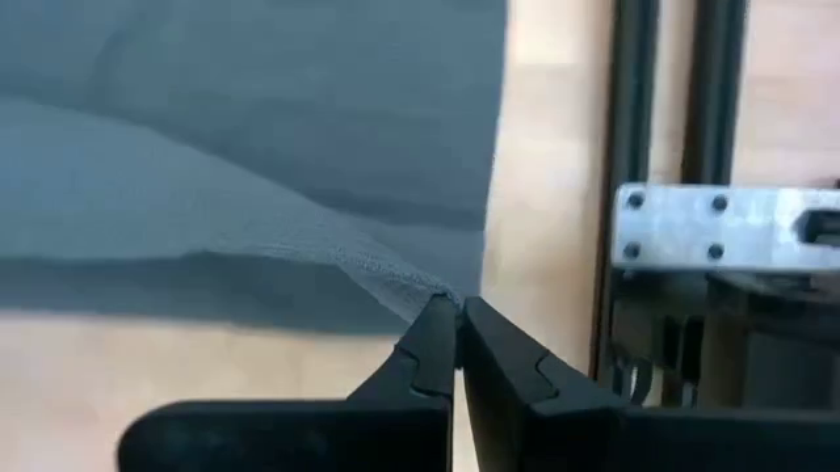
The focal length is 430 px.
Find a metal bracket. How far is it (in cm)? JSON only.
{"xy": [729, 228], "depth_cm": 26.0}
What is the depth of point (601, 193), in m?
0.278
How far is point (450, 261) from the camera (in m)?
0.273
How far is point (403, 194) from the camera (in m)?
0.269
